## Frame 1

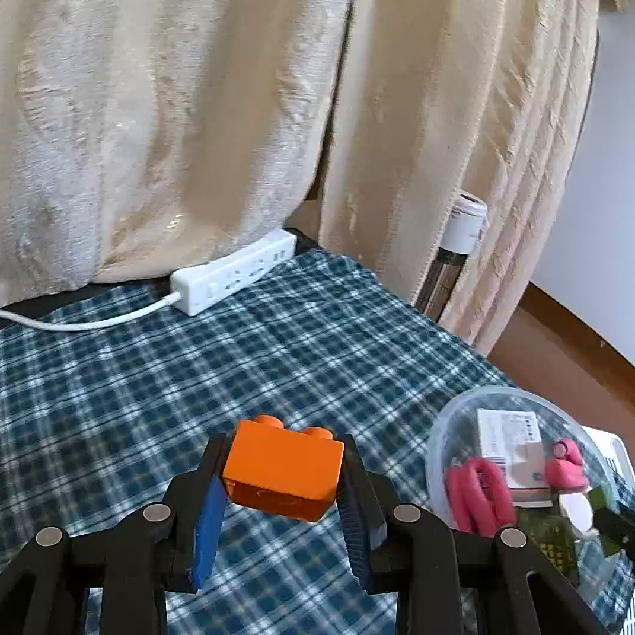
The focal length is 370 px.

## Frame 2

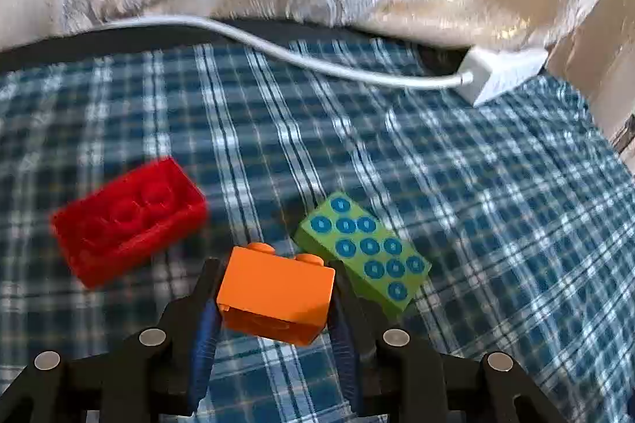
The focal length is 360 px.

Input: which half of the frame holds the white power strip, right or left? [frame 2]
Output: right
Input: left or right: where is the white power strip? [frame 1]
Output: left
